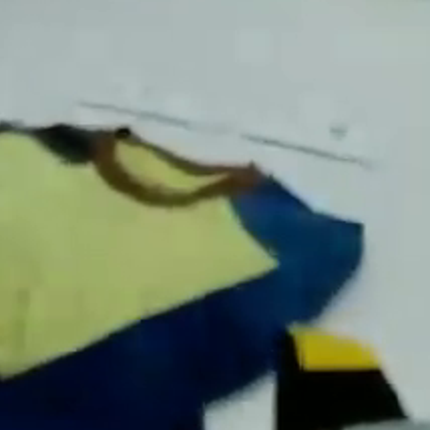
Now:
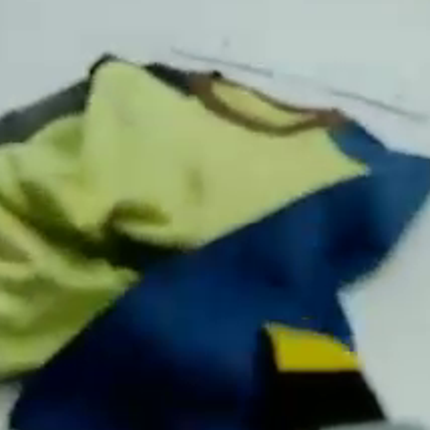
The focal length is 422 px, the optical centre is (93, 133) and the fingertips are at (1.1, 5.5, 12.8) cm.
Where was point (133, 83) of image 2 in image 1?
[15, 158]
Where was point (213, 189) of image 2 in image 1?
[83, 288]
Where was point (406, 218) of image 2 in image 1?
[325, 296]
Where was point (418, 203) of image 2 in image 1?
[341, 279]
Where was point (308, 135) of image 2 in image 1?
[211, 205]
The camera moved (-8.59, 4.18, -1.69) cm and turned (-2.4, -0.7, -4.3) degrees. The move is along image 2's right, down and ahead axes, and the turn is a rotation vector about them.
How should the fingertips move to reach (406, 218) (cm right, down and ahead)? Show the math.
Match in image 1: (325, 296)
Lens distortion: too large to triangulate
Estimated depth ≈ 20.2 cm
Right of the camera ≈ 19.1 cm
Down from the camera ≈ 5.2 cm
Offset = (right, down, depth) − fingertips = (19.1, 5.2, 20.2) − (1.1, 5.5, 12.8) = (18.0, -0.3, 7.4) cm
Is that point where the fingertips would close? no
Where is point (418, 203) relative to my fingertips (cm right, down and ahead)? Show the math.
Match in image 1: (341, 279)
Lens distortion: too large to triangulate
Estimated depth ≈ 21.2 cm
Right of the camera ≈ 21.1 cm
Down from the camera ≈ 4.6 cm
Offset = (right, down, depth) − fingertips = (21.1, 4.6, 21.2) − (1.1, 5.5, 12.8) = (20.0, -0.9, 8.4) cm
Is that point where the fingertips would close? no
